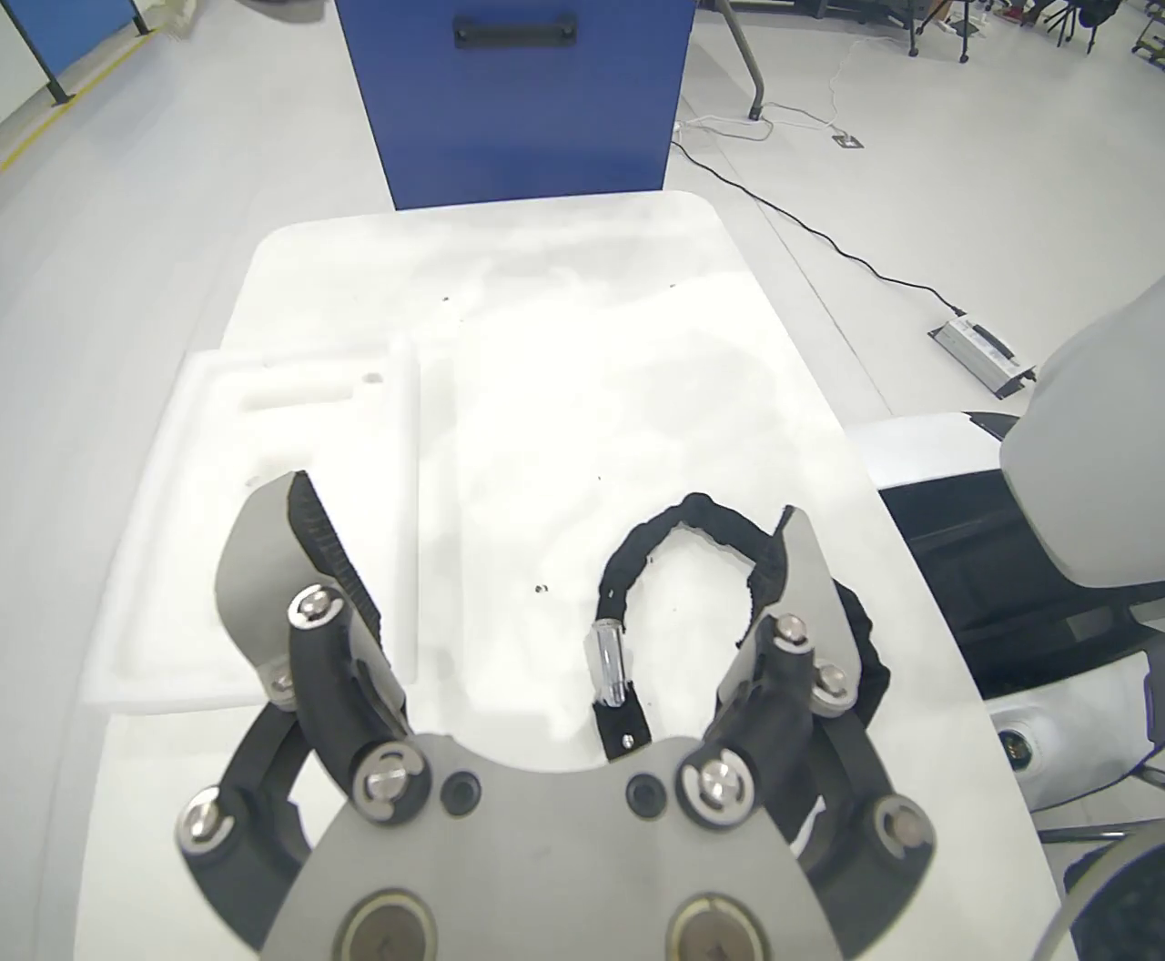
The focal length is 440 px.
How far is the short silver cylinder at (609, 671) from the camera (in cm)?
26.3
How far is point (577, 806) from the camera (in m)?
0.057
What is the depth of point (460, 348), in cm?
44.4
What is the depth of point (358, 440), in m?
0.351
